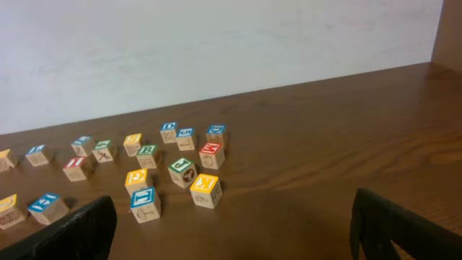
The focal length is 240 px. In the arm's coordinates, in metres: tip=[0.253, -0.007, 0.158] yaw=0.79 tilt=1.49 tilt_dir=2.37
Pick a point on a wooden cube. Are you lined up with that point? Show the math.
Wooden cube: at (145, 205)
Spot straight below the gripper: below the picture
Error right in the picture ≈ -0.127 m
Error up in the picture ≈ 0.144 m
Picture right, in the arm's axes = (cos(yaw), sin(yaw)) = (cos(0.79), sin(0.79)) = (0.704, 0.710)
Picture up, in the arm's axes = (-sin(yaw), cos(yaw)) = (-0.710, 0.704)
Move = error right * picture right + error up * picture up = -0.127 * (0.704, 0.710) + 0.144 * (-0.710, 0.704) = (-0.192, 0.011) m
New position = tip + move = (0.253, -0.007) + (-0.192, 0.011) = (0.061, 0.004) m
Length of the move = sqrt((-0.192)^2 + 0.011^2) = 0.192 m
Lined up (within 0.02 m)? 0.192 >= 0.02, so no
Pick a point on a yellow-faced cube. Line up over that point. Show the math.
Yellow-faced cube: at (138, 181)
Spot straight below the gripper: below the picture
Error right in the picture ≈ -0.150 m
Error up in the picture ≈ 0.188 m
Picture right, in the arm's axes = (cos(yaw), sin(yaw)) = (cos(0.79), sin(0.79)) = (0.704, 0.710)
Picture up, in the arm's axes = (-sin(yaw), cos(yaw)) = (-0.710, 0.704)
Move = error right * picture right + error up * picture up = -0.150 * (0.704, 0.710) + 0.188 * (-0.710, 0.704) = (-0.239, 0.026) m
New position = tip + move = (0.253, -0.007) + (-0.239, 0.026) = (0.014, 0.019) m
Length of the move = sqrt((-0.239)^2 + 0.026^2) = 0.240 m
Lined up before moving (within 0.02 m)? 0.240 >= 0.02, so no
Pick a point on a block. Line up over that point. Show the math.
Block: at (206, 187)
Spot straight below the gripper: below the picture
Error right in the picture ≈ -0.051 m
Error up in the picture ≈ 0.162 m
Picture right, in the arm's axes = (cos(yaw), sin(yaw)) = (cos(0.79), sin(0.79)) = (0.704, 0.710)
Picture up, in the arm's axes = (-sin(yaw), cos(yaw)) = (-0.710, 0.704)
Move = error right * picture right + error up * picture up = -0.051 * (0.704, 0.710) + 0.162 * (-0.710, 0.704) = (-0.151, 0.078) m
New position = tip + move = (0.253, -0.007) + (-0.151, 0.078) = (0.102, 0.071) m
Length of the move = sqrt((-0.151)^2 + 0.078^2) = 0.170 m
Lined up before moving (within 0.02 m)? 0.170 >= 0.02, so no
